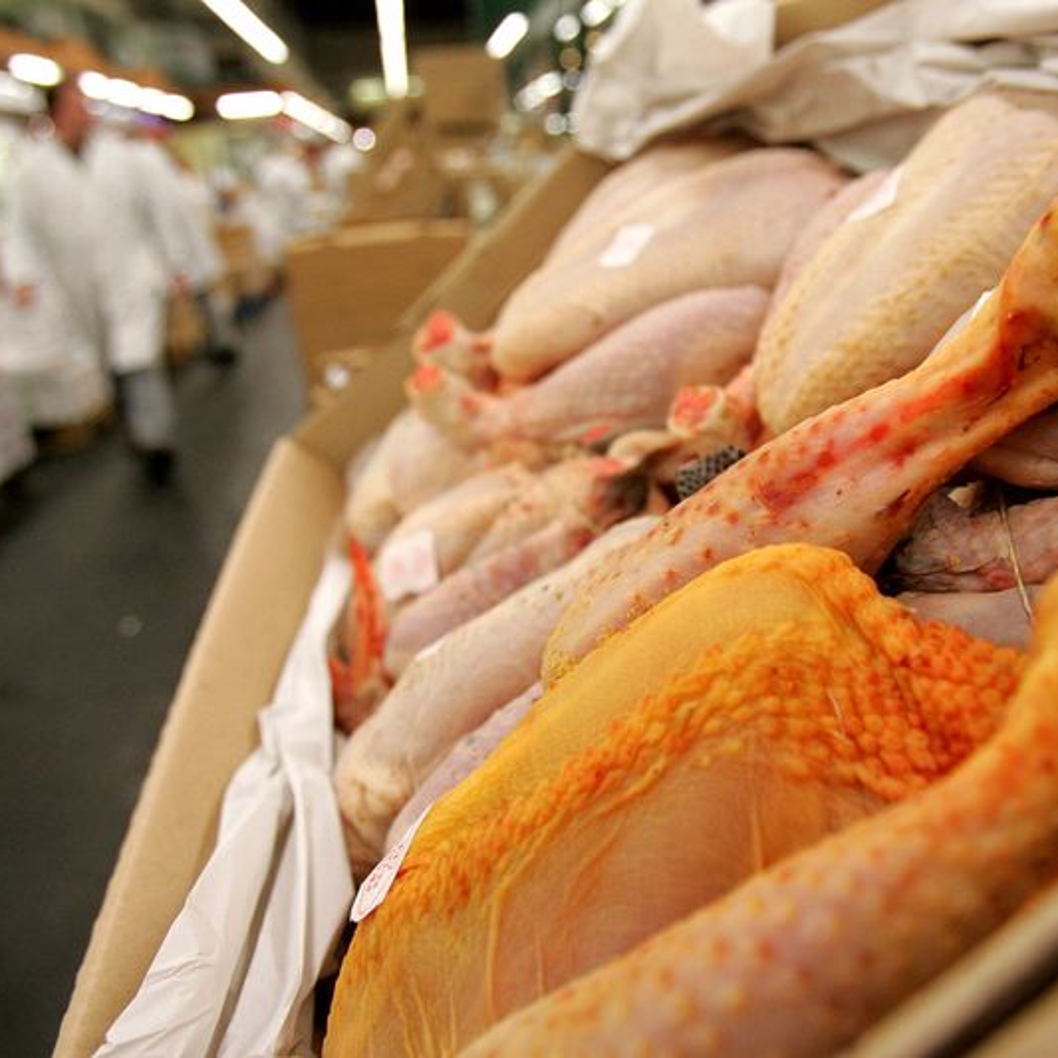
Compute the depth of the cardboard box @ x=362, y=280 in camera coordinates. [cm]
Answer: 204.7cm
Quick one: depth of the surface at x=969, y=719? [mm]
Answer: 462mm
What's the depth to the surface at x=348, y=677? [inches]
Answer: 38.8in
